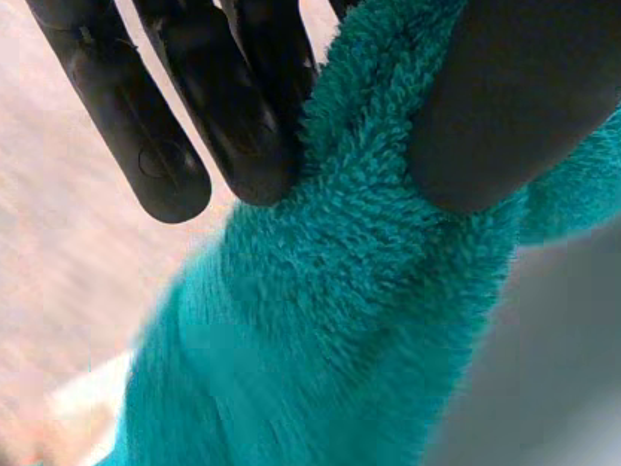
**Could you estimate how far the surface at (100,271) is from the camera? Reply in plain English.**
The camera is 63.9 centimeters from the surface at (100,271).

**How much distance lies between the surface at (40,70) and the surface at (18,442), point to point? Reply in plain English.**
About 38.3 centimeters apart.

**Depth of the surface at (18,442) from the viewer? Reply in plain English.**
The surface at (18,442) sits about 39.0 centimeters away.

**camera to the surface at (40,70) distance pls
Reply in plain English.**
Somewhere near 60.4 centimeters.

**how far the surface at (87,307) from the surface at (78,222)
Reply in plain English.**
That's roughly 9.2 centimeters.

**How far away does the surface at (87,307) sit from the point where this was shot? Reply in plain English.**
I'd estimate 63.7 centimeters.

